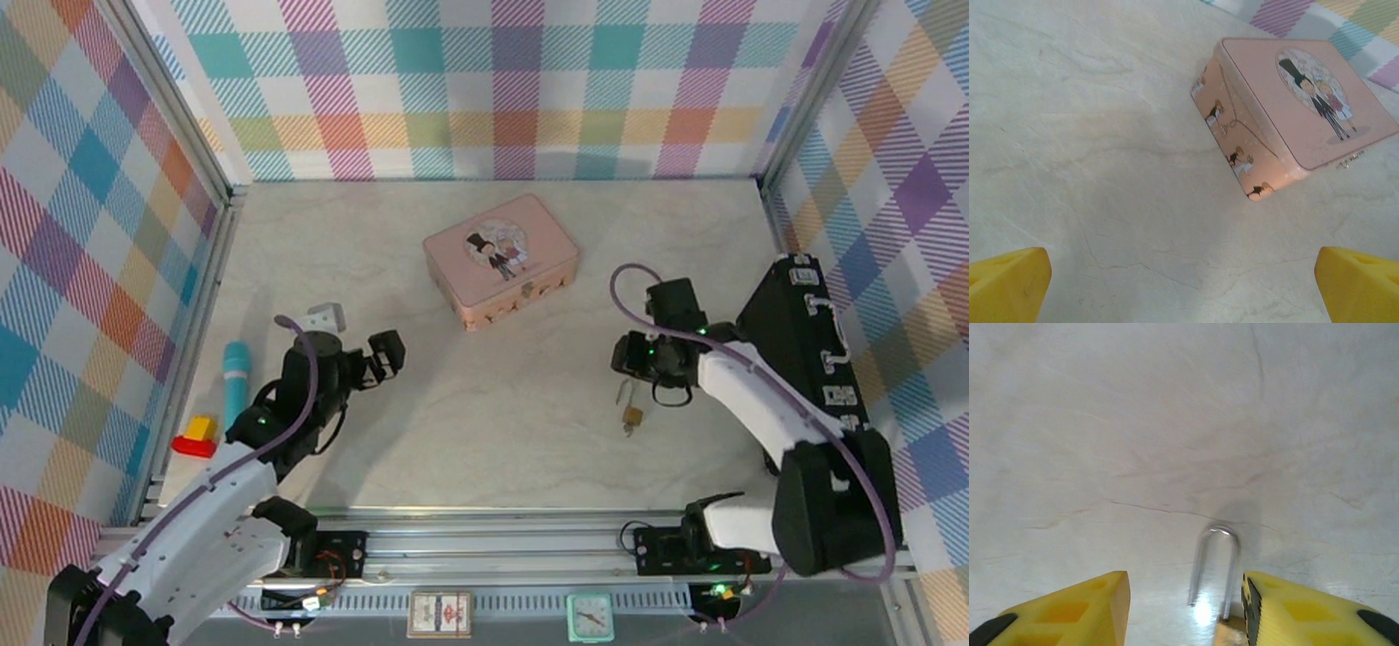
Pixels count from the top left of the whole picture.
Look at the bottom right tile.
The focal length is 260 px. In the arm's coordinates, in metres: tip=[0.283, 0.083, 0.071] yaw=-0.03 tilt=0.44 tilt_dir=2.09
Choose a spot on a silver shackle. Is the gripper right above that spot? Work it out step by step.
Silver shackle: at (1233, 569)
Spot straight below the gripper: (1211, 535)
Offset right in the picture: about 0.014 m
Offset up in the picture: about -0.020 m
Picture right, in the arm's axes = (cos(yaw), sin(yaw)) = (cos(-0.03), sin(-0.03)) = (1.000, -0.030)
Picture up, in the arm's axes = (-sin(yaw), cos(yaw)) = (0.030, 1.000)
Move = offset right * picture right + offset up * picture up = 0.014 * (1.000, -0.030) + (-0.020) * (0.030, 1.000) = (0.013, -0.020) m
New position = tip + move = (0.283, 0.083) + (0.013, -0.020) = (0.296, 0.063) m
Distance to move = sqrt(0.013^2 + (-0.020)^2) = 0.024 m
Lined up (within 0.02 m)? 0.024 >= 0.02, so no
